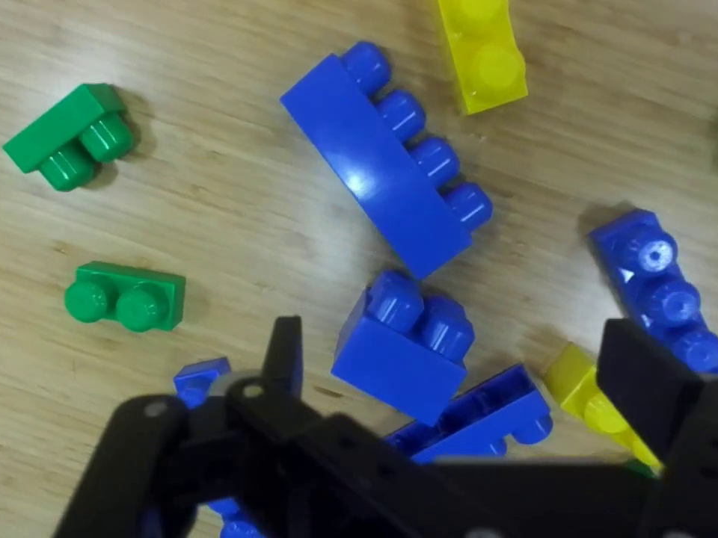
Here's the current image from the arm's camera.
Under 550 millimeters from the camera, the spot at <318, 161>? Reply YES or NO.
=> YES
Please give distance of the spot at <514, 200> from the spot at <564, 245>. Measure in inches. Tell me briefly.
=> Measured point to point, the spot at <514, 200> and the spot at <564, 245> are 1.6 inches apart.
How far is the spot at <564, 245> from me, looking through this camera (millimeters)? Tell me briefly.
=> The depth of the spot at <564, 245> is 328 millimeters.
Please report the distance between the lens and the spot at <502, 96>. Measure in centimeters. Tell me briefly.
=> From where the picture was taken, the spot at <502, 96> is about 26.6 centimeters away.
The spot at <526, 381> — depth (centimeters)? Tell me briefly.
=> The distance between the lens and the spot at <526, 381> is 33.1 centimeters.
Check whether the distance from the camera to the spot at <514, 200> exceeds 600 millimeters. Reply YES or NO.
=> NO
